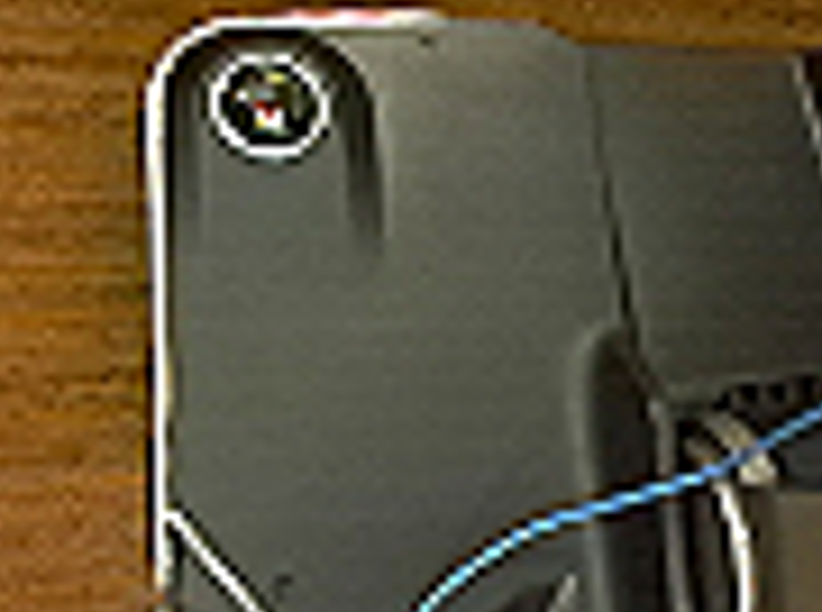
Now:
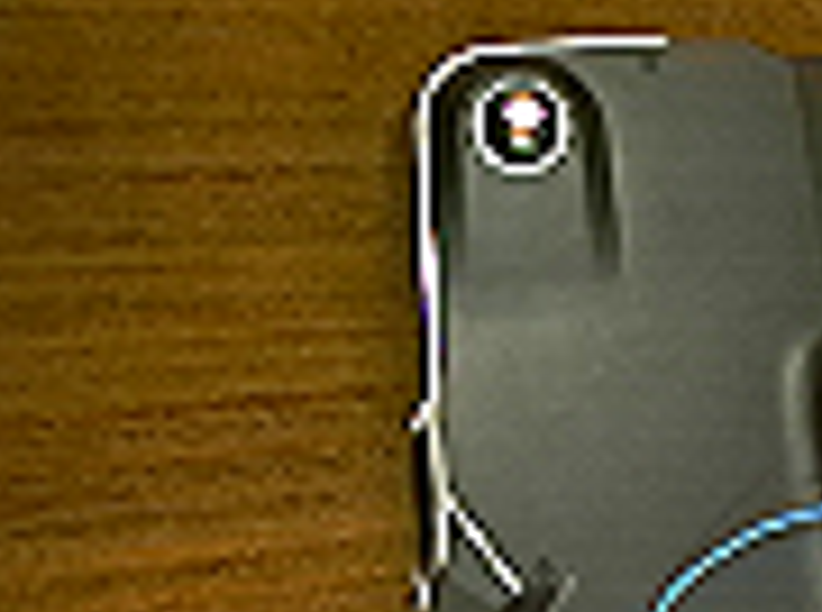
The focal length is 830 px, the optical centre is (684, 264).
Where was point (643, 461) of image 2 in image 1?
[404, 464]
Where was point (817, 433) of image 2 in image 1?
[594, 430]
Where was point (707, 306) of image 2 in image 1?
[481, 298]
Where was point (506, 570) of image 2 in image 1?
[239, 590]
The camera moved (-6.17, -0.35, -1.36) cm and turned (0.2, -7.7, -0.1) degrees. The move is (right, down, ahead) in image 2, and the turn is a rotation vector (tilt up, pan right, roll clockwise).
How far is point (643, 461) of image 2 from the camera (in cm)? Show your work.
Same point in image 1: (404, 464)
Lens distortion: small
With the camera's turn undone = (404, 464) rotated by (-0.2, 7.7, 0.1) degrees = (523, 460)
Shift in x = 523 - 643 = -120 px
Pixels from centre = 523 - 684 = -161 px
Depth = (focal length * move right - pixels from centre * move ahead) / shift = (830 * (-6.17) - (-161) * (-1.36)) / (-120) = (-5121.1 - 218.96) / (-120) = -5340.06 / (-120) = 44.5 cm
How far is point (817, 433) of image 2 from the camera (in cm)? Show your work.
Same point in image 1: (594, 430)
Lens distortion: small
With the camera's turn undone = (594, 430) rotated by (-0.2, 7.7, 0.1) degrees = (706, 432)
Shift in x = 706 - 817 = -111 px
Pixels from centre = 706 - 684 = 22 px
Depth = (focal length * move right - pixels from centre * move ahead) / shift = (830 * (-6.17) - 22 * (-1.36)) / (-111) = (-5121.1 - (-29.92)) / (-111) = -5091.18 / (-111) = 45.9 cm
